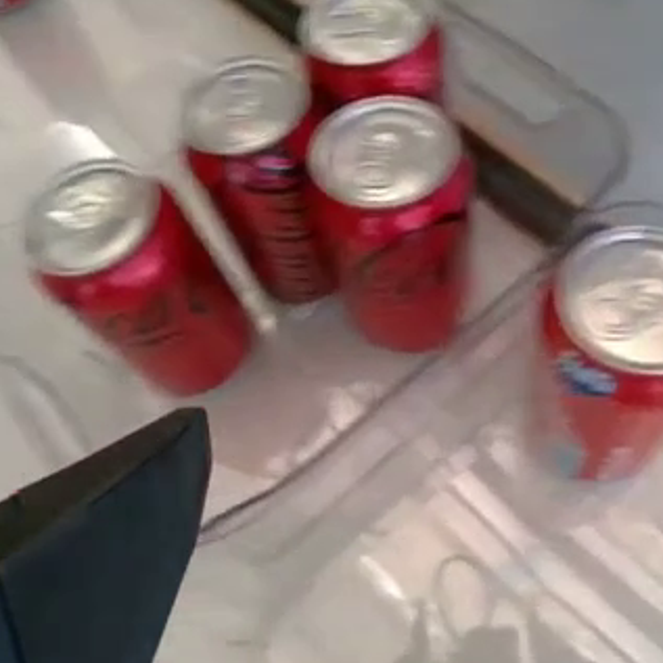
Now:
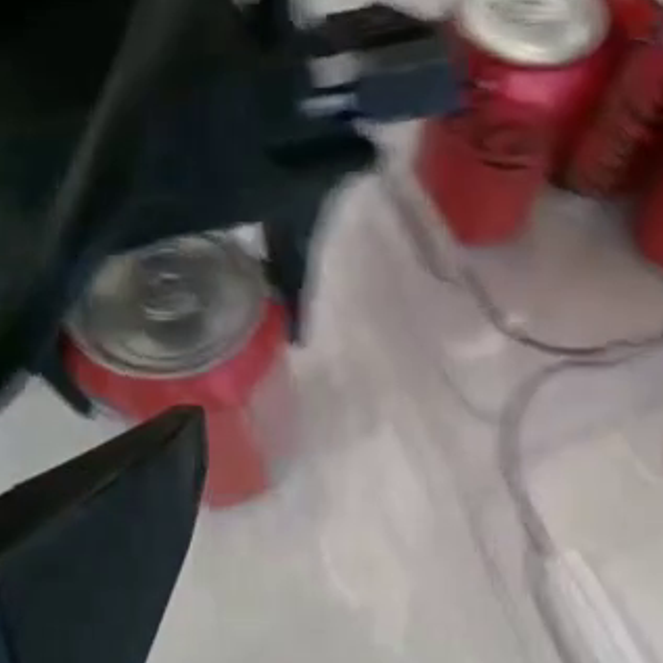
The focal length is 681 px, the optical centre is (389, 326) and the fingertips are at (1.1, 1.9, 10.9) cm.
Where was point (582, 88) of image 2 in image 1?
[174, 255]
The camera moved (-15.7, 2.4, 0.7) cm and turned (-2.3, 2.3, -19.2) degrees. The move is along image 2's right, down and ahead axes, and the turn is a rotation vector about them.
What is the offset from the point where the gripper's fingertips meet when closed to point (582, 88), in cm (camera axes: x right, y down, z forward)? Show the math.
Match in image 1: (174, 255)
Lens distortion: small
Without the rotation = (174, 255) rotated by (2.3, -2.3, 19.2) degrees = (183, 154)
Parallax in x = 183 - 582 = -399 px
Pixels from centre = 183 - 389 = -206 px
Depth = (focal length * move right - pixels from centre * move ahead) / parallax = (681 * (-15.7) - (-206) * 0.7) / (-399) = (-10691.7 - (-144.2)) / (-399) = -10547.5 / (-399) = 26.4 cm
Right of the camera = (x - centre x) * depth / focal length = (582 - 389) * 26.4 / 681 = 7.5 cm
Down from the camera = (y - centre y) * depth / focal length = (88 - 326) * 26.4 / 681 = -9.2 cm
From the fingertips = (right, down, depth) - fingertips = (7.5, -9.2, 26.4) - (1.1, 1.9, 10.9) = (6.4, -11.1, 15.5) cm
Between the fingers? no
